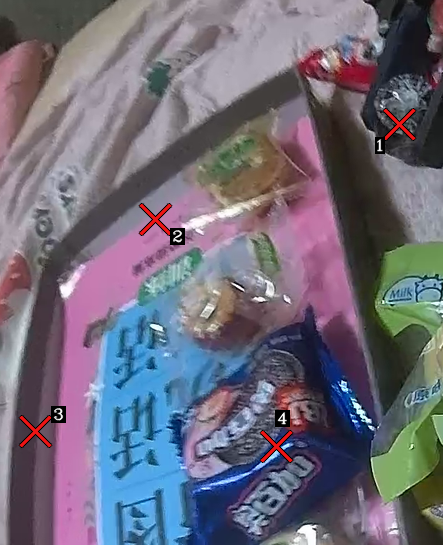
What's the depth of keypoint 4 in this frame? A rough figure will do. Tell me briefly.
The distance from the camera to keypoint 4 is 123mm.

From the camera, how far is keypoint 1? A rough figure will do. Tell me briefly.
Looking through the camera, keypoint 1 is about 166mm away.

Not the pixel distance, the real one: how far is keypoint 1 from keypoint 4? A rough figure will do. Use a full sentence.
In the real scene, keypoint 1 and keypoint 4 are separated by 124mm, point to point.

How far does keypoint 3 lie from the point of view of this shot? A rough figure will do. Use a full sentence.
Seen from the camera, keypoint 3 lies at a depth of 273mm.

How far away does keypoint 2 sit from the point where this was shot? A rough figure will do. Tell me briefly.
Along the camera's viewing axis, keypoint 2 is 307mm out.

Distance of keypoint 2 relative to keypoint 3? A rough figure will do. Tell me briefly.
The distance of keypoint 3 from keypoint 2 is about 153mm.

